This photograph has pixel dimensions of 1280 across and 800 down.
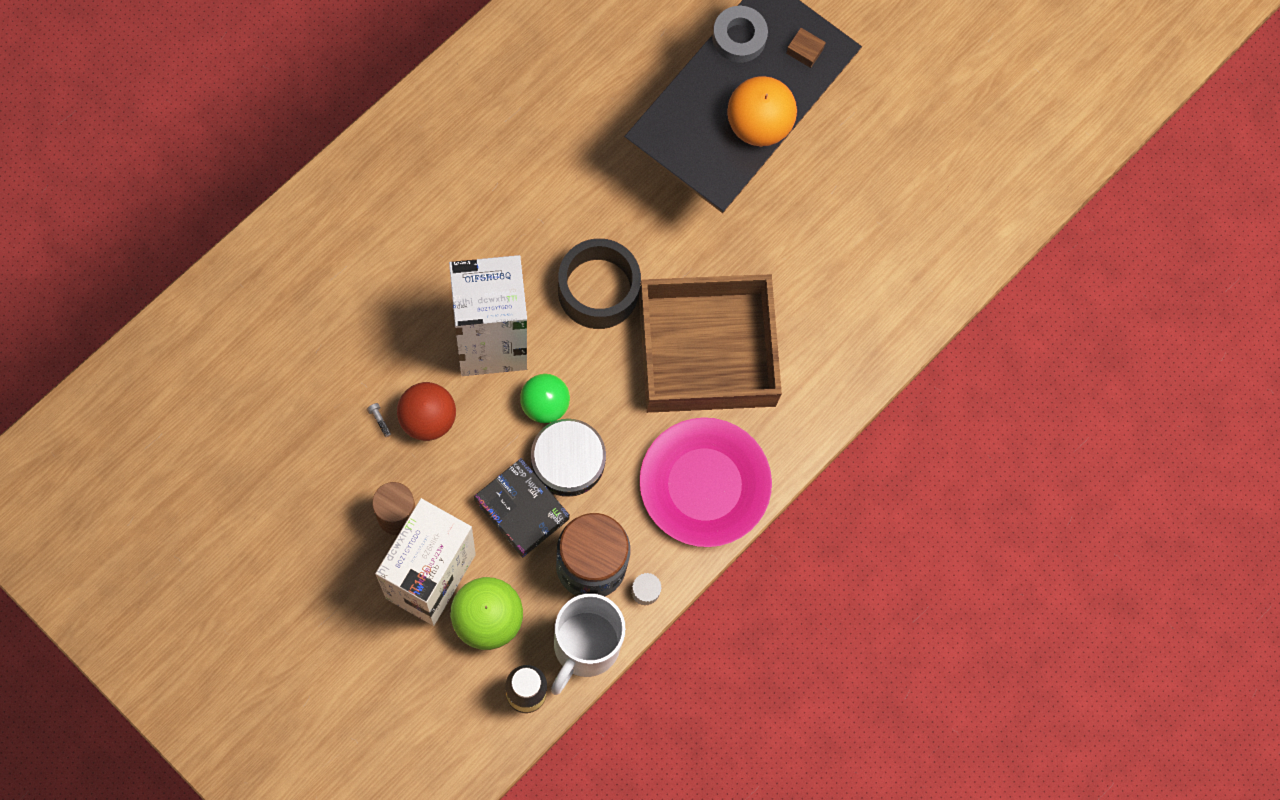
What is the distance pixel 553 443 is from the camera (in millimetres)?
2217

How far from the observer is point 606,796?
3.037 metres

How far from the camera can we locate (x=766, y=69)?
88.09 inches

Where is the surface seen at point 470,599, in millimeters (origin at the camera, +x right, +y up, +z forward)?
(-184, -217, 2131)

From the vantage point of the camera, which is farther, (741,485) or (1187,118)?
(1187,118)

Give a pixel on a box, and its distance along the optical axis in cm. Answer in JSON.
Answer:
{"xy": [521, 507], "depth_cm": 220.1}

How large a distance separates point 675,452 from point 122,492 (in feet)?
2.055

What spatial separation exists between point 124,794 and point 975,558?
1384 millimetres

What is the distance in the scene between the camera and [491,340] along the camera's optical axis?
84.43 inches

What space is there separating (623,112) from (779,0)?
9.35 inches

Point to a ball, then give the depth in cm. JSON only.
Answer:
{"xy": [545, 398], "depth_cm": 220.8}

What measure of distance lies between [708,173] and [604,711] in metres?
1.151

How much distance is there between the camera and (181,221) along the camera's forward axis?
10.642 ft

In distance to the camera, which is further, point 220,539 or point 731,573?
point 731,573

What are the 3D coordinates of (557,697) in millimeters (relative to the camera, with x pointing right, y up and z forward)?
(-91, -330, 2177)

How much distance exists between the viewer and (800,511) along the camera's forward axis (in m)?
3.172

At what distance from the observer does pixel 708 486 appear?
2245 mm

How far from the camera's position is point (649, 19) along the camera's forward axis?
2399 mm
